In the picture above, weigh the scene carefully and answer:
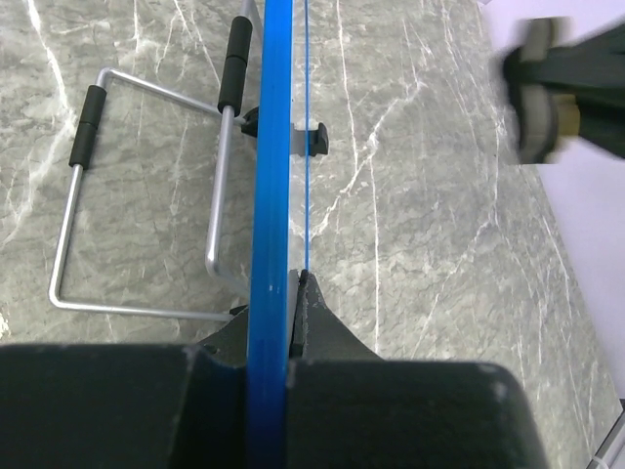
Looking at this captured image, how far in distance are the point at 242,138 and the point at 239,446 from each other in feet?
0.871

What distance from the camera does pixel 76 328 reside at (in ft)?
0.673

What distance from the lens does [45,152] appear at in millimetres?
217

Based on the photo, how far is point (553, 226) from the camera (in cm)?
58.5

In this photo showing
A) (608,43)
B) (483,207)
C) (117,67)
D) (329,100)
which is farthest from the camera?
(483,207)

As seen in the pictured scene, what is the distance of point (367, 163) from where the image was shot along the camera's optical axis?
14.70 inches

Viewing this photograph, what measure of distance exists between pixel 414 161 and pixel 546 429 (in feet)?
1.133

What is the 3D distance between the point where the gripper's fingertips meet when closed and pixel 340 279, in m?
0.172

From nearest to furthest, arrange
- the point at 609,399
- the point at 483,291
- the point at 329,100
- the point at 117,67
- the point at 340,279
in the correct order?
the point at 117,67 < the point at 340,279 < the point at 329,100 < the point at 483,291 < the point at 609,399

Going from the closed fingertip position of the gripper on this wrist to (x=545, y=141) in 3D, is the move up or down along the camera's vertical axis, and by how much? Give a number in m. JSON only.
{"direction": "up", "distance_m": 0.065}

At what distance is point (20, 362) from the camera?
0.109ft

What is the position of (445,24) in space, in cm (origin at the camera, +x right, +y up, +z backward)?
(19.5, 30.7, -54.8)

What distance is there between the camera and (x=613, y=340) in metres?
0.587

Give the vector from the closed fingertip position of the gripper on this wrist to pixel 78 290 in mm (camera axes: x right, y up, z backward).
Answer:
(-123, -12, -61)

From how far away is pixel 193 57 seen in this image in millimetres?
290

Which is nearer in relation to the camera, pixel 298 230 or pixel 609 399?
pixel 298 230

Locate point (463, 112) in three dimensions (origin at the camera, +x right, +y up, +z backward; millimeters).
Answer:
(205, 167, -512)

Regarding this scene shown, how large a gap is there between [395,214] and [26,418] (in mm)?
366

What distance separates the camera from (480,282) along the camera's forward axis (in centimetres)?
43.4

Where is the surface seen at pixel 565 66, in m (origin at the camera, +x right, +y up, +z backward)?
(0.125, 0.084, -0.186)

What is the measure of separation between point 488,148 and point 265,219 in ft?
1.770

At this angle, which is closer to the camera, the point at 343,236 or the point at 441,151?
the point at 343,236

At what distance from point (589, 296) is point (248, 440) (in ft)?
2.271

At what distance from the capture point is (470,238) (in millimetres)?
443

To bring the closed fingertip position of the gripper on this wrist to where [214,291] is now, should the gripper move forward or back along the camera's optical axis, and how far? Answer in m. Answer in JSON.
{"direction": "forward", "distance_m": 0.105}

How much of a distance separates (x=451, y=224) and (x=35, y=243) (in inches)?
15.02

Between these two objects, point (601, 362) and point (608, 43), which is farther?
point (601, 362)
